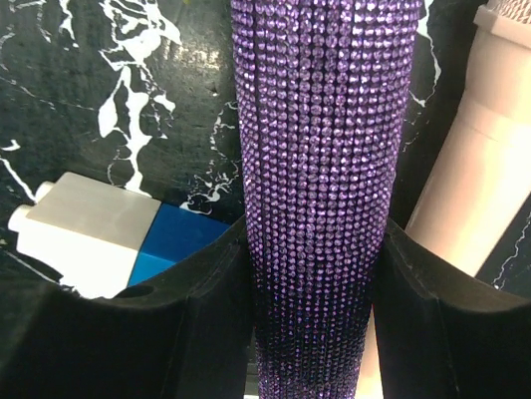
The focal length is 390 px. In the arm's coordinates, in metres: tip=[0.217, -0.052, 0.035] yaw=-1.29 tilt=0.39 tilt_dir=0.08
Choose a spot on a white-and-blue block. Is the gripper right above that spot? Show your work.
White-and-blue block: at (101, 233)
Where the gripper would land: (315, 219)
Offset right in the picture: about -0.078 m
Offset up in the picture: about 0.001 m
Picture right, in the arm's axes = (cos(yaw), sin(yaw)) = (cos(-1.29), sin(-1.29)) = (0.277, -0.961)
Picture up, in the arm's axes = (-sin(yaw), cos(yaw)) = (0.961, 0.277)
Move = offset right * picture right + offset up * picture up = -0.078 * (0.277, -0.961) + 0.001 * (0.961, 0.277) = (-0.021, 0.075) m
New position = tip + move = (0.217, -0.052) + (-0.021, 0.075) = (0.196, 0.023) m
Distance to move = sqrt((-0.021)^2 + 0.075^2) = 0.078 m
Lined up (within 0.02 m)? 0.078 >= 0.02, so no
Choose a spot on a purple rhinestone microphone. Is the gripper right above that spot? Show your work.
Purple rhinestone microphone: at (324, 124)
Where the gripper would land: (315, 219)
Offset right in the picture: about -0.002 m
Offset up in the picture: about 0.058 m
Picture right, in the arm's axes = (cos(yaw), sin(yaw)) = (cos(-1.29), sin(-1.29)) = (0.277, -0.961)
Picture up, in the arm's axes = (-sin(yaw), cos(yaw)) = (0.961, 0.277)
Move = offset right * picture right + offset up * picture up = -0.002 * (0.277, -0.961) + 0.058 * (0.961, 0.277) = (0.055, 0.018) m
New position = tip + move = (0.217, -0.052) + (0.055, 0.018) = (0.272, -0.034) m
Distance to move = sqrt(0.055^2 + 0.018^2) = 0.058 m
Lined up (within 0.02 m)? 0.058 >= 0.02, so no
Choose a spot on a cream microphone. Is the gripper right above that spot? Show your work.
Cream microphone: at (508, 114)
Where the gripper would land: (315, 219)
Offset right in the picture: about 0.059 m
Offset up in the picture: about 0.045 m
Picture right, in the arm's axes = (cos(yaw), sin(yaw)) = (cos(-1.29), sin(-1.29)) = (0.277, -0.961)
Picture up, in the arm's axes = (-sin(yaw), cos(yaw)) = (0.961, 0.277)
Move = offset right * picture right + offset up * picture up = 0.059 * (0.277, -0.961) + 0.045 * (0.961, 0.277) = (0.060, -0.044) m
New position = tip + move = (0.217, -0.052) + (0.060, -0.044) = (0.277, -0.096) m
Distance to move = sqrt(0.060^2 + (-0.044)^2) = 0.074 m
Lined up (within 0.02 m)? 0.074 >= 0.02, so no
